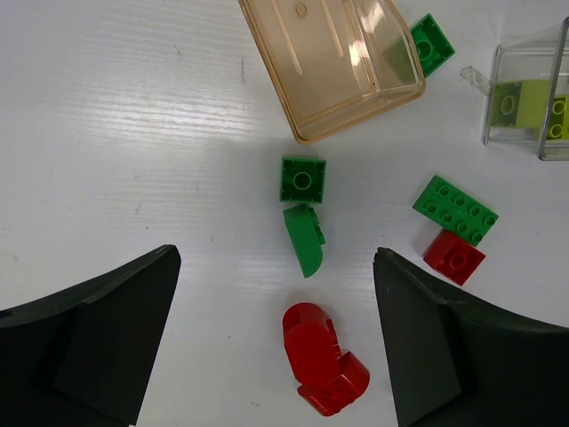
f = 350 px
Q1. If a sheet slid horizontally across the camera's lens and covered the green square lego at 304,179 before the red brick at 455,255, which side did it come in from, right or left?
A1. Left

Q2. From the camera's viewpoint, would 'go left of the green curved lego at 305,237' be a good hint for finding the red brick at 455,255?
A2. No

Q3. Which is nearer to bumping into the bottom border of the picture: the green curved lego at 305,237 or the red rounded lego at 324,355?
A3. The red rounded lego

